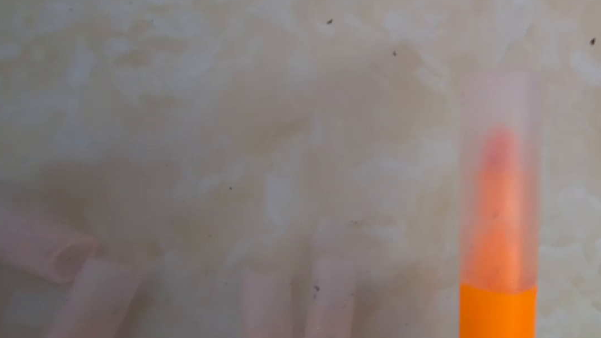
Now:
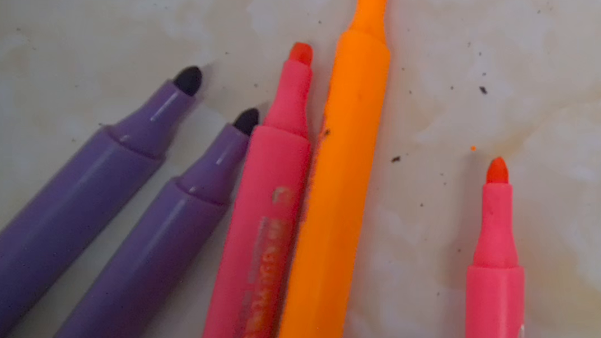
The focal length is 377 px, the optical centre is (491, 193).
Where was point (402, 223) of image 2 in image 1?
out of view
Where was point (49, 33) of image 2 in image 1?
out of view
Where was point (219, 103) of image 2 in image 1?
out of view
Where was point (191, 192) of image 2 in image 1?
out of view
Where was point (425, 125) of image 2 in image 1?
out of view
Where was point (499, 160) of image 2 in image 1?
out of view
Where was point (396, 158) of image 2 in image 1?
out of view
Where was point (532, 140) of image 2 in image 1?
out of view
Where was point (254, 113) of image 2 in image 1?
out of view
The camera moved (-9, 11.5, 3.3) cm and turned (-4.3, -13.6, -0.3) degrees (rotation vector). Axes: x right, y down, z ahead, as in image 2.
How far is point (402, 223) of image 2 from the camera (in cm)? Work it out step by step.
In image 1: out of view, so can't triangulate
Depth by eye ≈ 10.9 cm
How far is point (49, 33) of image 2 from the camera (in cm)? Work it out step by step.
In image 1: out of view, so can't triangulate
Depth by eye ≈ 11.9 cm
